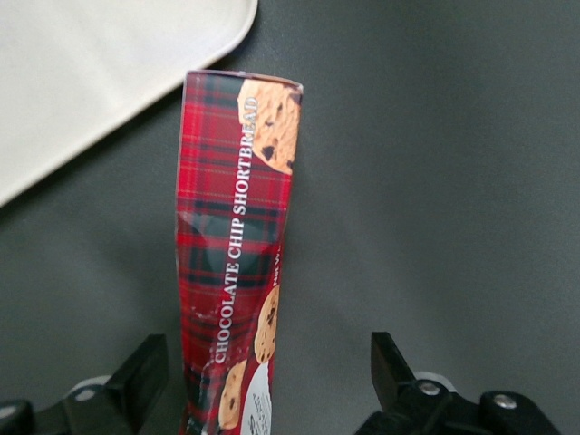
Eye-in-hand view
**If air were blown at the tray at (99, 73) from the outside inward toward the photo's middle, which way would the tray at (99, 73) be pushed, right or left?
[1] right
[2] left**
[1]

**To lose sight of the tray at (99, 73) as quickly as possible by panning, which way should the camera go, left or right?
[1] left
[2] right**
[2]

